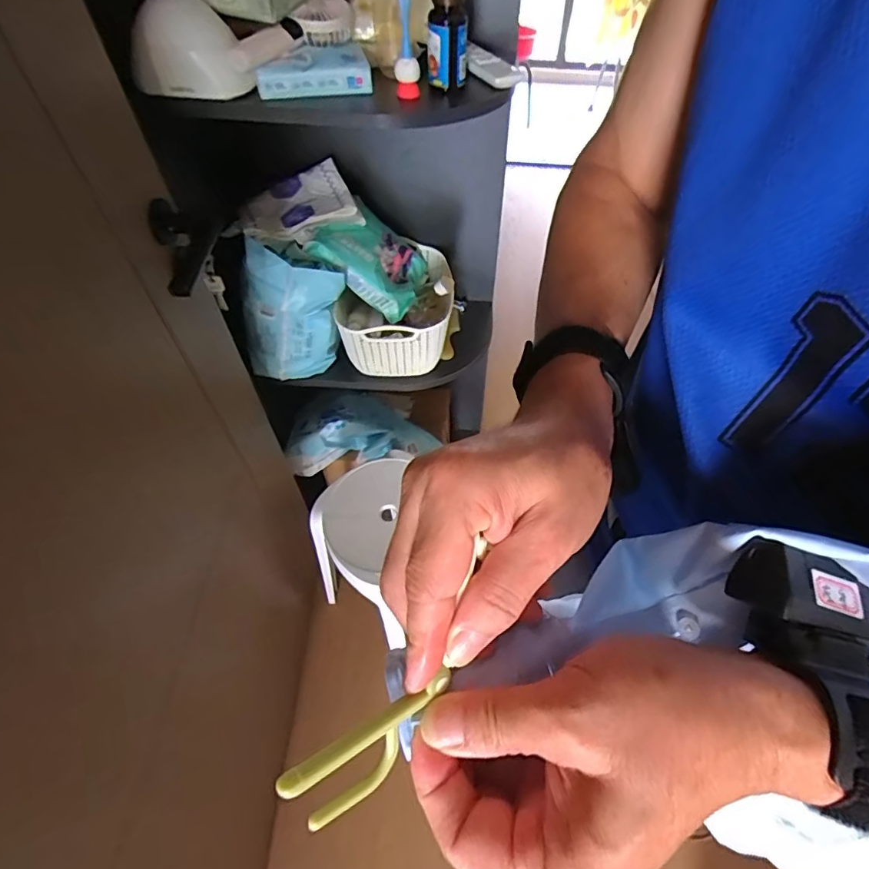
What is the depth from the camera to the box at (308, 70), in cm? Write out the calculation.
Edges: (256, 75), (371, 68)
Actual size across the view ≈ 15.1 cm
Size in the image = √((371 − 256)² + (75 − 68)²) = 115 px
Focal length ≈ 490 px
Depth = focal length × actual size ÷ size in the image = 490 × 15.1 ÷ 115 = 64.3 cm
